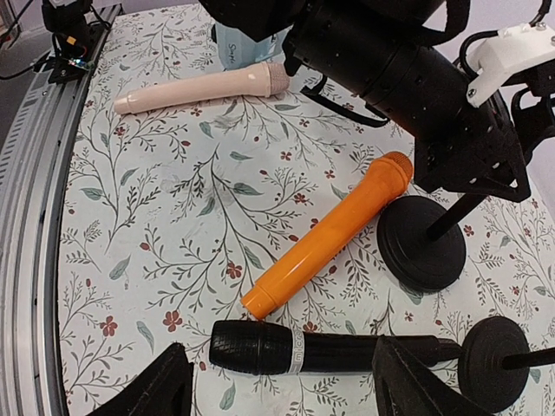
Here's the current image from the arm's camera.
farther from camera (the point at (490, 322) vs the point at (197, 18)) ... The point at (197, 18)
Euclidean distance the point at (223, 208) to the point at (490, 322) ... 32 cm
camera depth of the point at (449, 307) ... 27 cm
the point at (199, 358) z-depth ... 22 cm
range the point at (199, 358) to the point at (197, 18) ... 58 cm
the point at (29, 250) distance from the point at (449, 307) ... 46 cm
